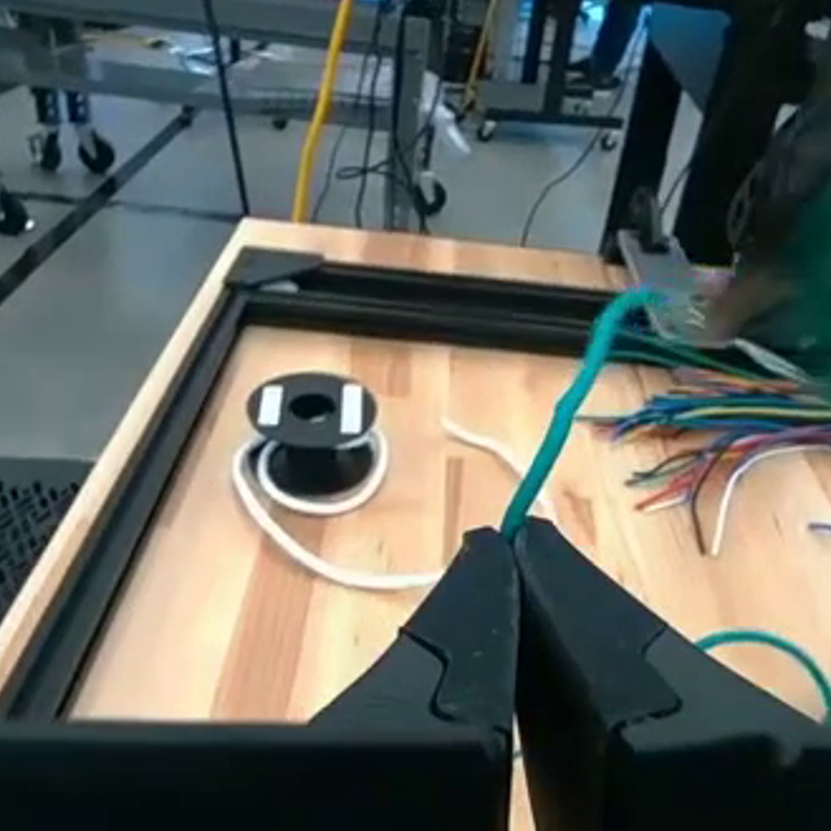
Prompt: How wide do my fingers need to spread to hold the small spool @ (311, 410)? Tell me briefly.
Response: Measured across, the small spool @ (311, 410) comes to 5.3 centimeters.

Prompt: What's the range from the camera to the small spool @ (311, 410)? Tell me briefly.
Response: From where the picture was taken, the small spool @ (311, 410) is about 44.1 centimeters away.

